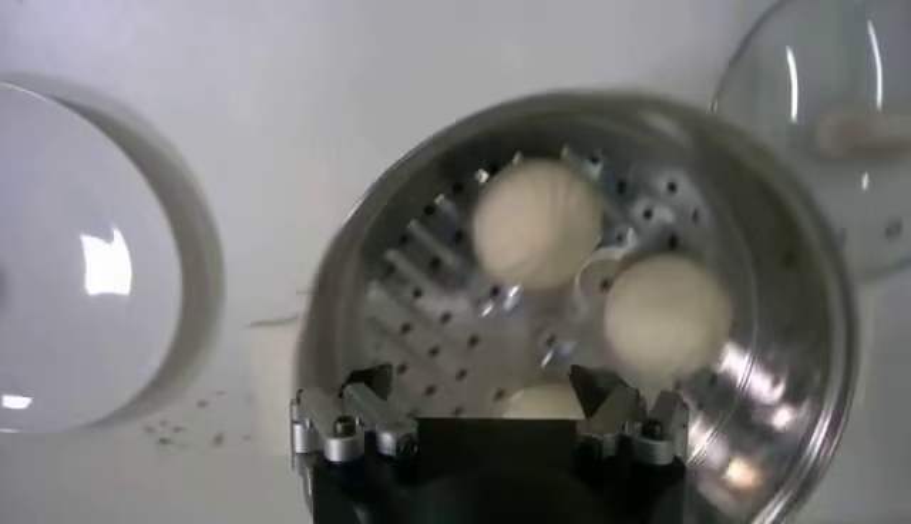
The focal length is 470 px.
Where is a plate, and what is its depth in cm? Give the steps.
Position in the image: (90, 259)
Edge pixels: (91, 124), (91, 422)
Span in pixels = 422 − 124 = 298 px
Physical span ≈ 27.9 cm
Distance = focal length × physical span / span in pixels = 470 × 27.9 / 298 = 44.0 cm
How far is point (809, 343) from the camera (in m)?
0.28
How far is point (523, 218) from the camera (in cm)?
25.5
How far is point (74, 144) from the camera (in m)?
0.41
